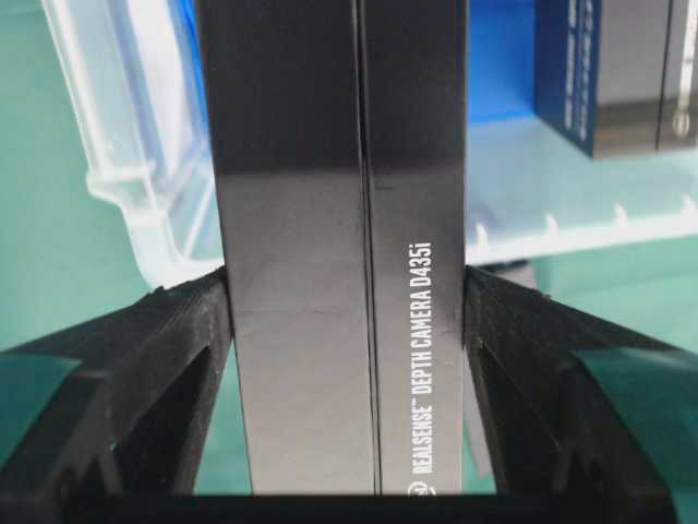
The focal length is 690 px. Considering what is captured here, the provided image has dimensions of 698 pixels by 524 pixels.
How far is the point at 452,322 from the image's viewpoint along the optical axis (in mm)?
156

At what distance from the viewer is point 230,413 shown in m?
0.514

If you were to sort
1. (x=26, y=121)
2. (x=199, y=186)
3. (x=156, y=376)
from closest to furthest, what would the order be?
(x=156, y=376) → (x=199, y=186) → (x=26, y=121)

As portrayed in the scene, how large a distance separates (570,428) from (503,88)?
1.124ft

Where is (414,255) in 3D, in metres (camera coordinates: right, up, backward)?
(0.017, 0.000, -0.151)

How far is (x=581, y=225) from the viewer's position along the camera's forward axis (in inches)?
12.32

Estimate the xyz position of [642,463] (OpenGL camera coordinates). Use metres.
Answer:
(0.037, -0.025, -0.084)

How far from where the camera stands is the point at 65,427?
89mm

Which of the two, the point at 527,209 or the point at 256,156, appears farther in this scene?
the point at 527,209

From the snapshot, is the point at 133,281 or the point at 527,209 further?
the point at 133,281

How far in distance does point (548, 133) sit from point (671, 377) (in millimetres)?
323

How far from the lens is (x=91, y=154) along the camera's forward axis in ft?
0.879

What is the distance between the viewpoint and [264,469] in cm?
16.8

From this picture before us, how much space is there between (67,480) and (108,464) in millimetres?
12

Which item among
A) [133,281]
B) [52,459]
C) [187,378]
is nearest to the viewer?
[52,459]

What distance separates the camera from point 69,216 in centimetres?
44.2

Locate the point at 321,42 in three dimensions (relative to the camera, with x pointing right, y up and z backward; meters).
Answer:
(-0.003, 0.042, -0.136)

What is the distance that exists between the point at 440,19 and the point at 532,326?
0.062 metres

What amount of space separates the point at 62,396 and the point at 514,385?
0.267ft

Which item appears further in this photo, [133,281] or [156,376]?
[133,281]

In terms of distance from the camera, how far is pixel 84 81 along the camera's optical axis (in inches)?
10.02

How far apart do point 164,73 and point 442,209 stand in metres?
0.201

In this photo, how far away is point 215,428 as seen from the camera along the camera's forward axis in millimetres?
519
